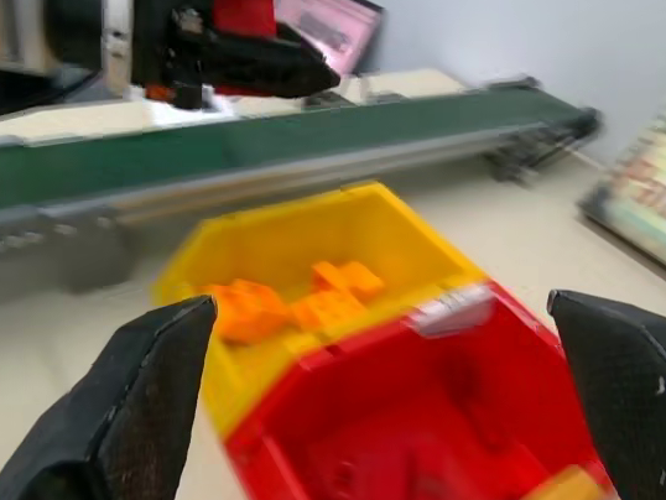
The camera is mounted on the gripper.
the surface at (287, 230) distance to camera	331 mm
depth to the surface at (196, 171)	360 mm
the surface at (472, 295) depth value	278 mm
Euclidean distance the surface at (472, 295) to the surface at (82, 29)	234 mm
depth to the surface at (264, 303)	321 mm
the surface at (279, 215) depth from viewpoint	319 mm
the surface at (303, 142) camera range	427 mm
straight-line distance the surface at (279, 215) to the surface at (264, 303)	58 mm
